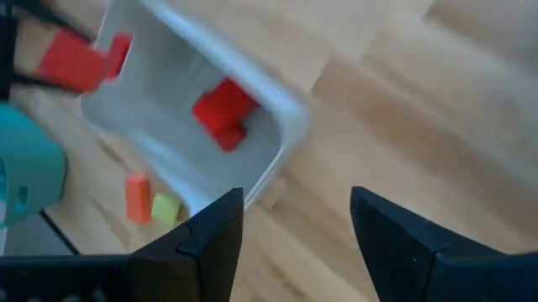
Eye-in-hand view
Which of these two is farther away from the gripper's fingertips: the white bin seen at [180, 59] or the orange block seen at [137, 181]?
the orange block
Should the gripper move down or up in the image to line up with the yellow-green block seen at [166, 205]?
down
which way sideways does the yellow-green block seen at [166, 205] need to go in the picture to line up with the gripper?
right
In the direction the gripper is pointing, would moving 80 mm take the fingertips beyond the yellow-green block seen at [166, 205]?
no
